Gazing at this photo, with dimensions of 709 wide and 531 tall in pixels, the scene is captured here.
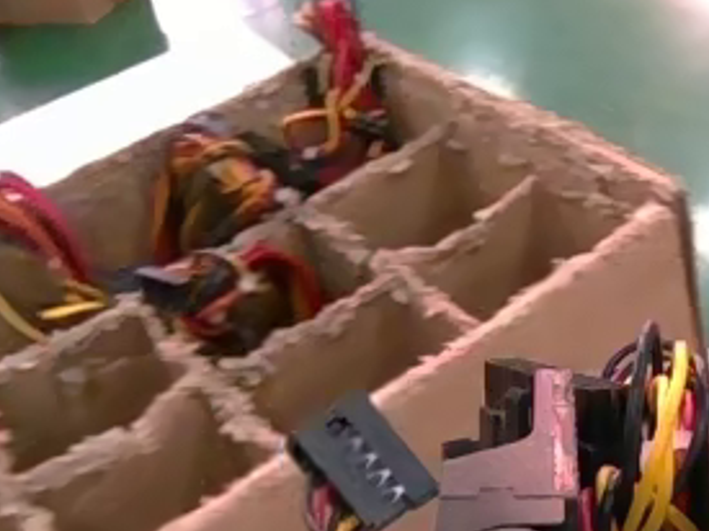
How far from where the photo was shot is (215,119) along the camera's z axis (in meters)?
0.63

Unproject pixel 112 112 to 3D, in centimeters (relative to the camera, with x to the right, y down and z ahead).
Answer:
(-24.6, -15.6, 127.0)

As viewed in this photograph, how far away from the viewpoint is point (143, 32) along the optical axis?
10.817ft

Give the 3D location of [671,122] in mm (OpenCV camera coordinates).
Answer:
(705, -321, 2473)

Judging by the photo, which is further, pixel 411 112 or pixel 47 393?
pixel 411 112

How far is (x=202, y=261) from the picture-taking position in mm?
504

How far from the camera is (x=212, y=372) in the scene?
488 millimetres

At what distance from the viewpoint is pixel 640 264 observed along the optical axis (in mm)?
460

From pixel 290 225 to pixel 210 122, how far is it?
6.9 centimetres

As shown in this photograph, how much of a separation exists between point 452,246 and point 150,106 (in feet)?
2.62

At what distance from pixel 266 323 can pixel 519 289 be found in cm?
12.2

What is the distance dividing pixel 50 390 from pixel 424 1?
8.942ft

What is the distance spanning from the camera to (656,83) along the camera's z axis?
102.61 inches

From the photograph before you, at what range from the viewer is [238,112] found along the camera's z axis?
2.091 feet

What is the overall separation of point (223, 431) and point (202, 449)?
0.082ft

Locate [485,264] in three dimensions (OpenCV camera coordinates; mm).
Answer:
(63, -1, 534)

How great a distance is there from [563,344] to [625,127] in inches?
84.10

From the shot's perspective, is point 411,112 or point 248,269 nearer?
point 248,269

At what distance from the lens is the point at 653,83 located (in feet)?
8.55

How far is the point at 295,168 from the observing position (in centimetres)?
61.4
